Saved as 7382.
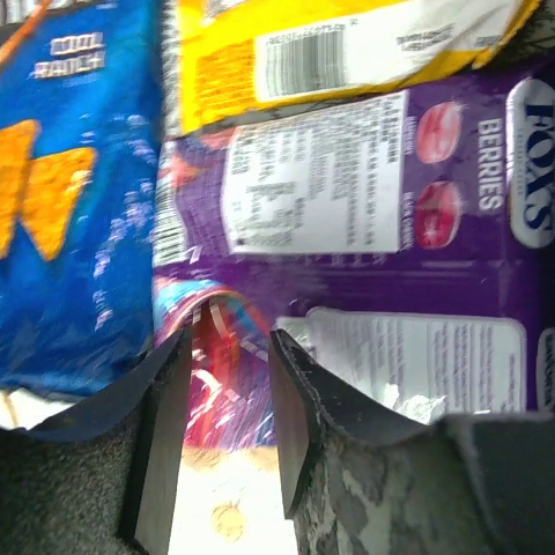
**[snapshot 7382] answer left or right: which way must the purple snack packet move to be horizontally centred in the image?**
left

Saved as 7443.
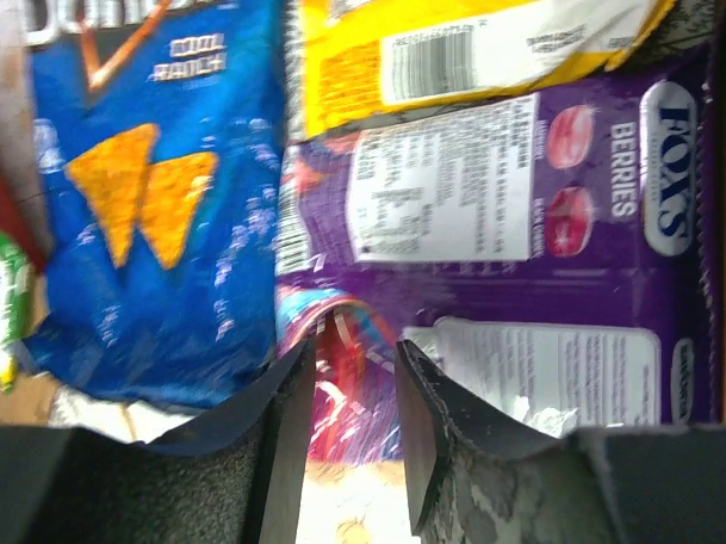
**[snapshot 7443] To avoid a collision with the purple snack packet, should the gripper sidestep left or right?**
left

